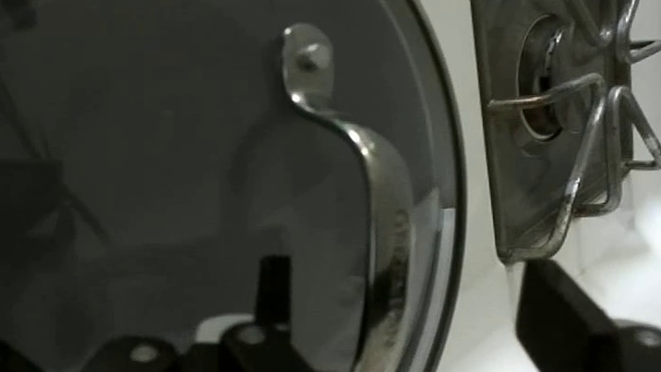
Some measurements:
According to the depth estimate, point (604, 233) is 22.3 inches from the camera.
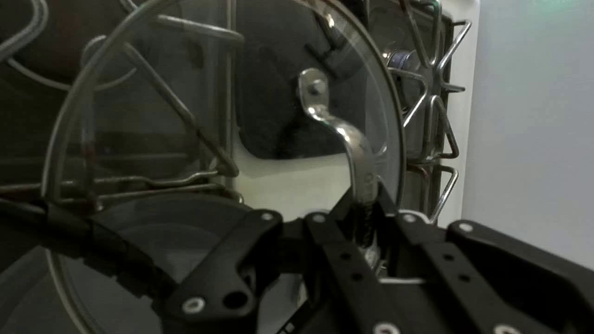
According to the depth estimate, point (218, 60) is 10.7 inches from the camera.
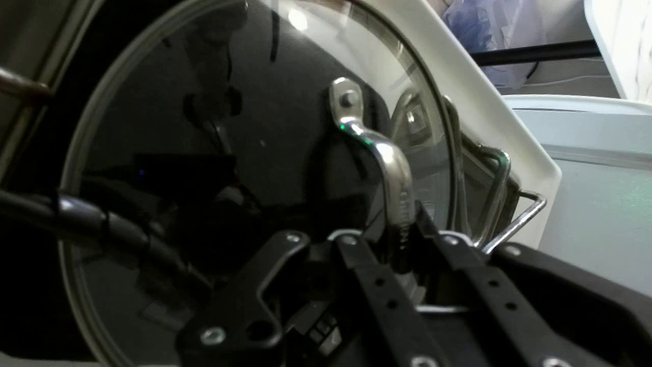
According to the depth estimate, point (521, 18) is 61.8 inches from the camera.
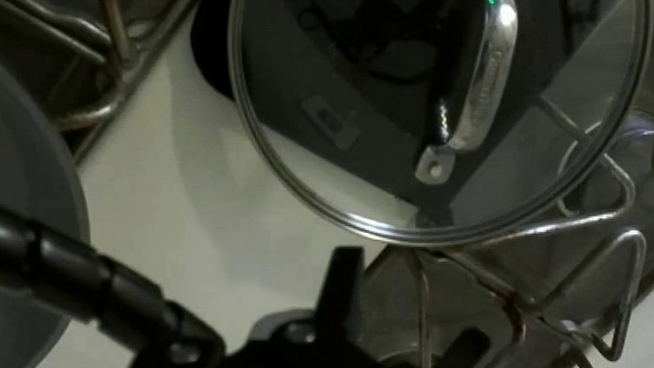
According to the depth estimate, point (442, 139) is 13.8 inches from the camera.
